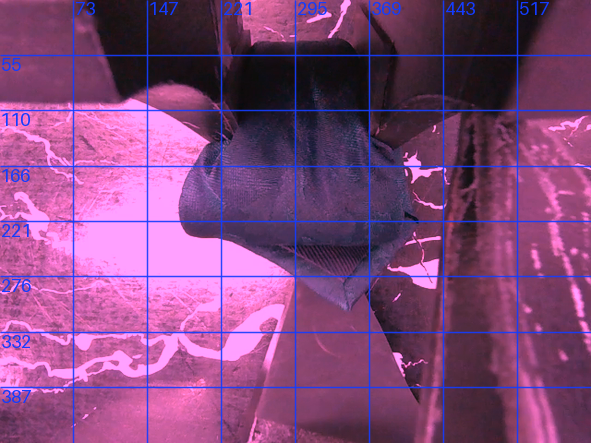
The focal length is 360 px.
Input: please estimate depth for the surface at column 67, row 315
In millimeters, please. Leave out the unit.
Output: 157
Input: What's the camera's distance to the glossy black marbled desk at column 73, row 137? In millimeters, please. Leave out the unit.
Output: 159
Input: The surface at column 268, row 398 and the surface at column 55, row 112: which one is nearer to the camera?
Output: surface at column 268, row 398
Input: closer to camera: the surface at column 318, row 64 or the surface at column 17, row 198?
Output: surface at column 318, row 64
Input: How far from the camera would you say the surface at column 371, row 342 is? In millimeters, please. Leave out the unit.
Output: 134
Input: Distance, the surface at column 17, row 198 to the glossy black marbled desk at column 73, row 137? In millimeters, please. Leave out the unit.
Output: 37
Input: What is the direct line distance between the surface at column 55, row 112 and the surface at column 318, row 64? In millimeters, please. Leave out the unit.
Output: 127
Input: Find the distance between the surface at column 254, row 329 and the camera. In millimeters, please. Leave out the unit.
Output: 157
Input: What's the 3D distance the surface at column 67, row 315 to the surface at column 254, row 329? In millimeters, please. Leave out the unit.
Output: 83
